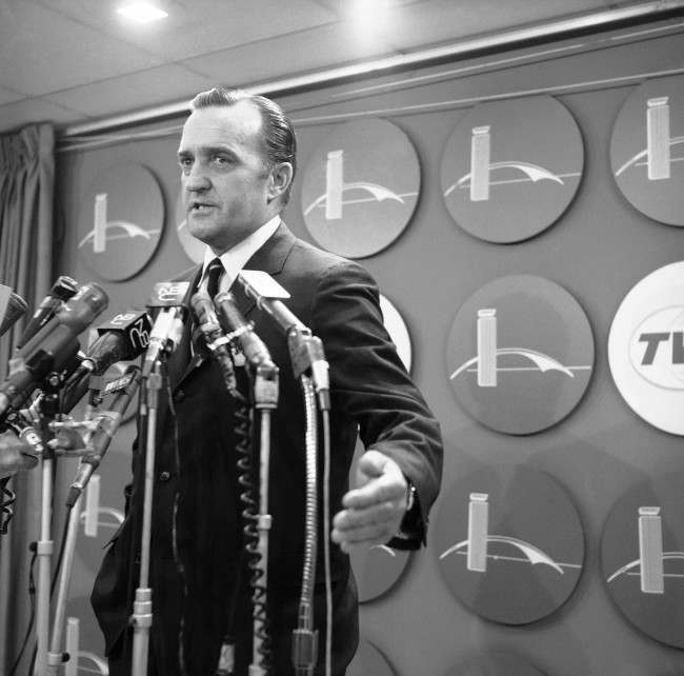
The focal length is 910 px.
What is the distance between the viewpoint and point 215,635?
134cm

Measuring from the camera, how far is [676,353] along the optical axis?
2422mm

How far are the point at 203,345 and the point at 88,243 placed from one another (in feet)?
7.96

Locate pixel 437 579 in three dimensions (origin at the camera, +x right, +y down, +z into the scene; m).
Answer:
(0.29, 0.73, 2.76)

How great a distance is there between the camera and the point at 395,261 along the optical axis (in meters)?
2.93

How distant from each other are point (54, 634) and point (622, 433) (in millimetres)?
1764

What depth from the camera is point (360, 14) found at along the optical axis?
8.71ft

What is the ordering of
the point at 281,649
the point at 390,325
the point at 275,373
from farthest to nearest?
1. the point at 390,325
2. the point at 281,649
3. the point at 275,373

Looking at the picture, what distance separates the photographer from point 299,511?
1372 millimetres

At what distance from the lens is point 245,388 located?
4.50ft

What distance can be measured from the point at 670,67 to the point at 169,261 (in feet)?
6.13

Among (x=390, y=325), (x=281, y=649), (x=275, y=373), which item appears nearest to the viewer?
(x=275, y=373)

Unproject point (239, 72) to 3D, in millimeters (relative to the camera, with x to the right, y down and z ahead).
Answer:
(-352, -912, 3129)

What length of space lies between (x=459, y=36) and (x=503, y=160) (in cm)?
42

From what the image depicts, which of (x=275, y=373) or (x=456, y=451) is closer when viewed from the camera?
(x=275, y=373)

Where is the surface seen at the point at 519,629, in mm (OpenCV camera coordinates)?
(503, 826, 2588)

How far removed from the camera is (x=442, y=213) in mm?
2850

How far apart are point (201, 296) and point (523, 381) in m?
1.60

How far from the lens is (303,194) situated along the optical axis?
3080 millimetres

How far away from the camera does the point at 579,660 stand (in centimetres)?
250

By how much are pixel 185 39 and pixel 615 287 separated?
152 centimetres

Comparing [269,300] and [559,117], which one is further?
[559,117]

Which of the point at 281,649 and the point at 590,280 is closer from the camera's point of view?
the point at 281,649
